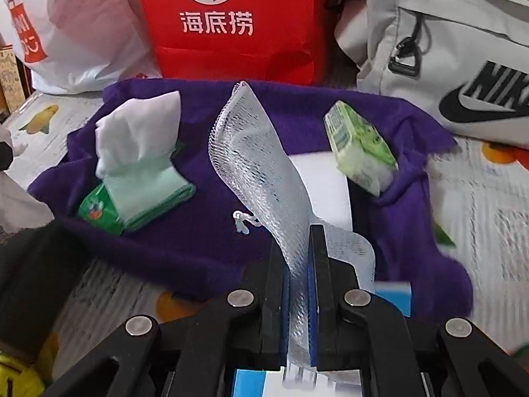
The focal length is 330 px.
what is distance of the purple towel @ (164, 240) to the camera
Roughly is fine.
24 centimeters
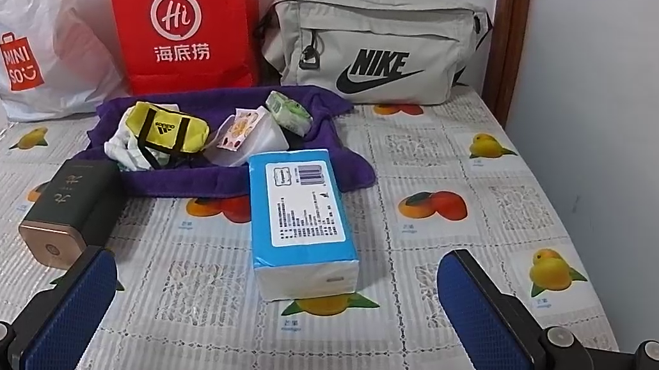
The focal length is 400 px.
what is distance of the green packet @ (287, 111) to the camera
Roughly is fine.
52 centimeters
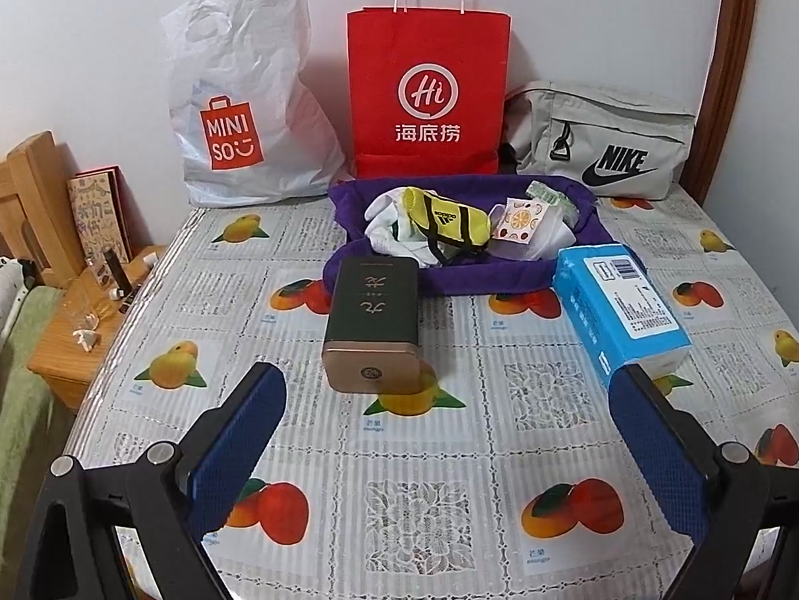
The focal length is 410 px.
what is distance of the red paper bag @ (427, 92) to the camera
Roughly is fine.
55 centimeters
